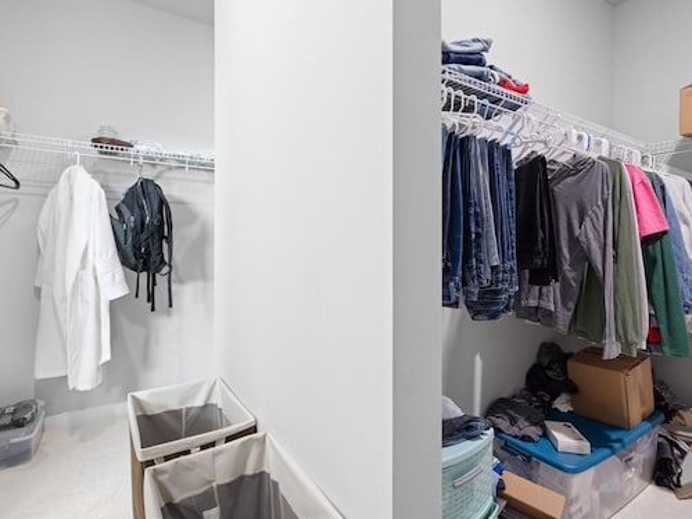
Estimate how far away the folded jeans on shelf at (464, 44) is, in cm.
129.6
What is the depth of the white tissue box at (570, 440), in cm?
163.9
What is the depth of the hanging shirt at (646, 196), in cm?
160.4
